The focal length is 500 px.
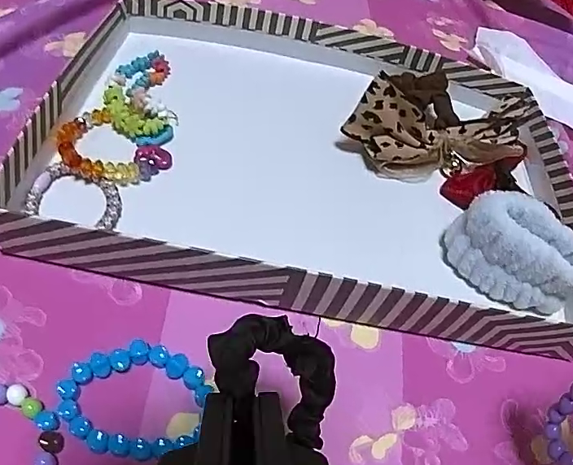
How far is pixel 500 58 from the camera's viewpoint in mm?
435

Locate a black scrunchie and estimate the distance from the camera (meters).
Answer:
(299,370), 0.149 meters

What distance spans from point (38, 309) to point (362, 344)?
0.159m

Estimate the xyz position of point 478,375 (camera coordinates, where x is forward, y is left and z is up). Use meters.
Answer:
(0.241, -0.102, -0.072)

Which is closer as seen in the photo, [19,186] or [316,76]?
[19,186]

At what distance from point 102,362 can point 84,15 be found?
1.042 feet

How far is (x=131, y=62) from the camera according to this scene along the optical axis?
1.127ft

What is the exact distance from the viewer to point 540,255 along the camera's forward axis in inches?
9.39

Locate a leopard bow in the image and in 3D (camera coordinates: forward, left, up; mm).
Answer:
(416, 124), at (307, -83, 69)

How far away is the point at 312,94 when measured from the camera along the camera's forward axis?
35.4cm

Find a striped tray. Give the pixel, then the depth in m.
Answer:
[294, 295], 0.227 m

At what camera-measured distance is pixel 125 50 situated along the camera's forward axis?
1.157 ft

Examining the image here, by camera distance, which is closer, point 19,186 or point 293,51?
point 19,186

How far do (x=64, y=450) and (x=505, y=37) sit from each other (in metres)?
0.537

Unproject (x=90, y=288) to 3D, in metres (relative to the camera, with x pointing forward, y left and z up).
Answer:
(0.230, 0.095, -0.027)

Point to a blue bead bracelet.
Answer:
[131,409]

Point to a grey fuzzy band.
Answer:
(513, 246)

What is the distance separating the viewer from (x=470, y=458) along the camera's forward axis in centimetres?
21.2

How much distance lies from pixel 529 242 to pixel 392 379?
10.0 centimetres

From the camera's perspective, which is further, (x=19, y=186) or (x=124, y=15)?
(x=124, y=15)

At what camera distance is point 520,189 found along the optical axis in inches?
12.48

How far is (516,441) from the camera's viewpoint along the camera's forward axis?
221 millimetres
